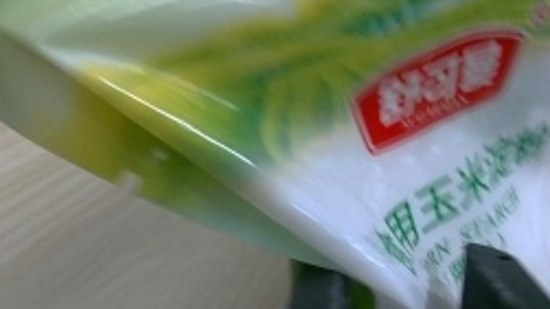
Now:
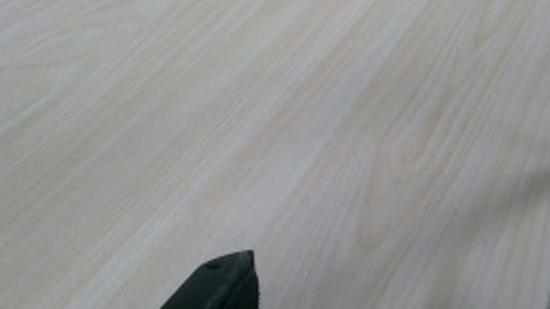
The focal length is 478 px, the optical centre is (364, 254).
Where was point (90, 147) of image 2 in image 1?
out of view
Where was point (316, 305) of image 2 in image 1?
out of view
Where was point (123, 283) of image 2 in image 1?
out of view
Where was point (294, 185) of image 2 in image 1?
out of view
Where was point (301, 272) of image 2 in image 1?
out of view
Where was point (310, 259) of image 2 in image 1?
out of view
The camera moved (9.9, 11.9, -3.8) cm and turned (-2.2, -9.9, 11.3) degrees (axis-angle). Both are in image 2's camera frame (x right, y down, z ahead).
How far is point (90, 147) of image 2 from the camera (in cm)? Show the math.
In image 1: out of view, so can't triangulate
Estimated depth ~ 19.4 cm
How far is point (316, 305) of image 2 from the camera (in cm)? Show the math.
In image 1: out of view, so can't triangulate
Estimated depth ~ 16.3 cm
